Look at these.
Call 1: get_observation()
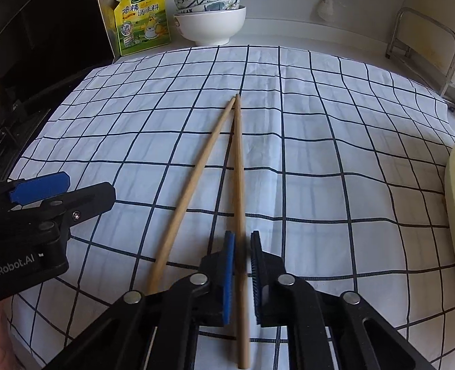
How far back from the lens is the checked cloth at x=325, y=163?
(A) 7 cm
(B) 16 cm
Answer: (B)
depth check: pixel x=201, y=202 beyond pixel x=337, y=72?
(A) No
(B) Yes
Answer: (A)
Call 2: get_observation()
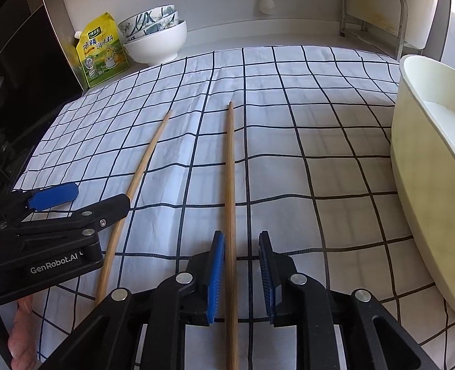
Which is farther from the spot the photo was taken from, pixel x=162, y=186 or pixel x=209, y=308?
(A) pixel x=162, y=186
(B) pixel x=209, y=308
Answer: (A)
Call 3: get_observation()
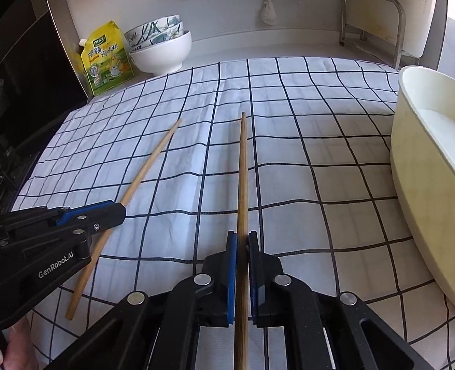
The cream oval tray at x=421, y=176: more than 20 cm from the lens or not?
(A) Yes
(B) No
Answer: (B)
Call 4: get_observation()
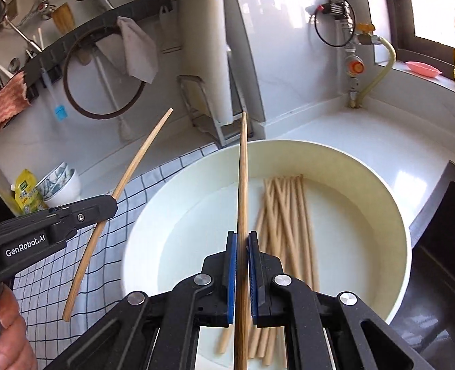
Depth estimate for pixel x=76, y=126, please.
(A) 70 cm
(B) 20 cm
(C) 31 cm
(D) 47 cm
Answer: (D)
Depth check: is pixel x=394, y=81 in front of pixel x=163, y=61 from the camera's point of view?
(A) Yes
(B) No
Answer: (A)
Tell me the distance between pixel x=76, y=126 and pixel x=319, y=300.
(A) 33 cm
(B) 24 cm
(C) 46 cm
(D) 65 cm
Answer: (D)
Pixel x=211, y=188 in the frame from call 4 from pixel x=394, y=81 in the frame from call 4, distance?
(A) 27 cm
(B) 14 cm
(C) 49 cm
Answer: (C)
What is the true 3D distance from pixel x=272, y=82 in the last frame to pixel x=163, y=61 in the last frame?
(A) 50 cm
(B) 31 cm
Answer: (B)
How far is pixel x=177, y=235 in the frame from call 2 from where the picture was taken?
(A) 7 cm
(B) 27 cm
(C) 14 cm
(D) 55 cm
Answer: (C)
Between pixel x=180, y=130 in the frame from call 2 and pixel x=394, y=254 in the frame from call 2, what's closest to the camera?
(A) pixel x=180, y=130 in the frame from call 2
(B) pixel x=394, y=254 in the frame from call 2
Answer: (B)
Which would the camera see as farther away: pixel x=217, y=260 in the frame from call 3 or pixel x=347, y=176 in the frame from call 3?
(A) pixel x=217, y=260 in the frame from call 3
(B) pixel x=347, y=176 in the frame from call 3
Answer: (B)
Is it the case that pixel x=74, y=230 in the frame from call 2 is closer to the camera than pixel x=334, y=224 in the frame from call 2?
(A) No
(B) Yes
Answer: (B)
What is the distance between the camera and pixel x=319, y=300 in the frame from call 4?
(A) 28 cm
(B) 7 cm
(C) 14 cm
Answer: (B)
